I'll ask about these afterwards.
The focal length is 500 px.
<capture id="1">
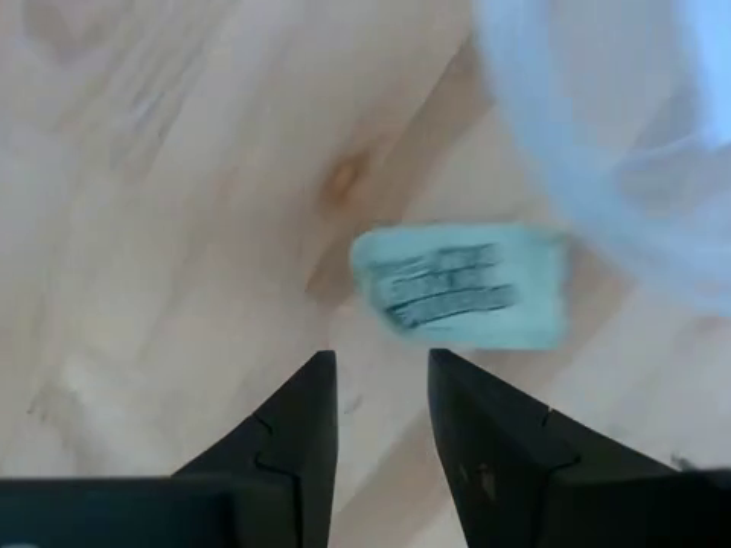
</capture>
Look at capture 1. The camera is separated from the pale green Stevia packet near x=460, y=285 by 0.121 metres.
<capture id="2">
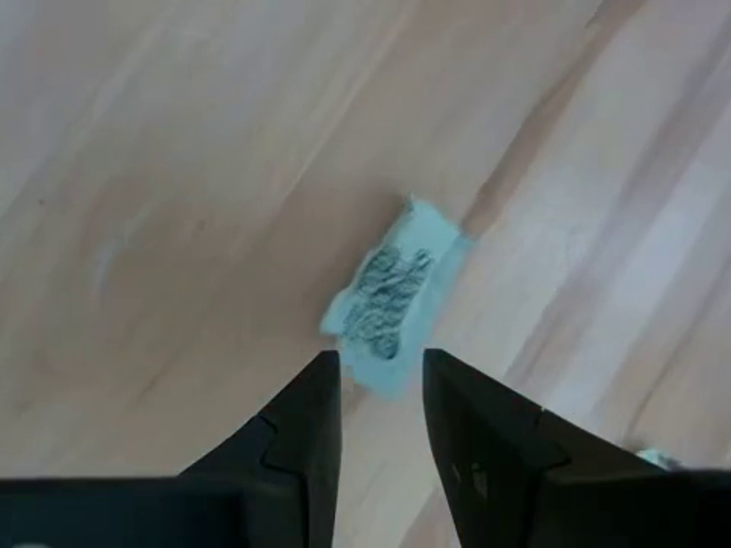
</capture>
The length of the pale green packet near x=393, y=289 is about 0.050 metres.
